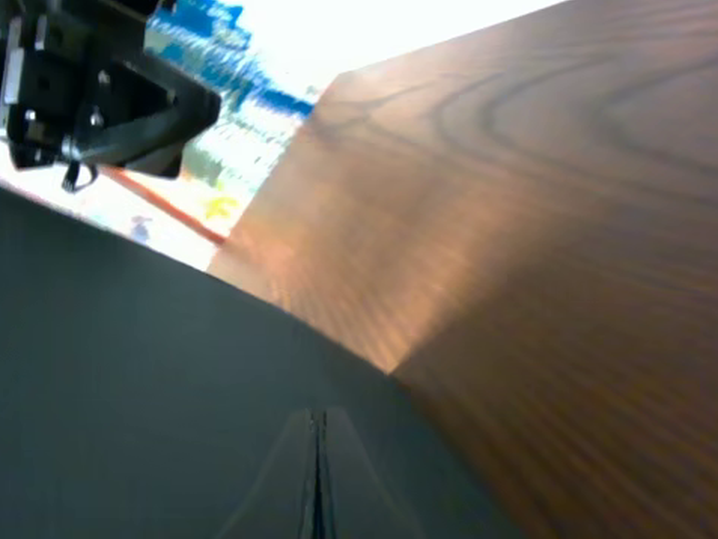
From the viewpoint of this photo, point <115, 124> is 239 millimetres away.
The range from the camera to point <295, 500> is 63 millimetres.
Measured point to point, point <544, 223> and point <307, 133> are 651 millimetres apart.
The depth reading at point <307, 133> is 862 millimetres.
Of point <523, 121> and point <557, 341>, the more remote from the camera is point <523, 121>.
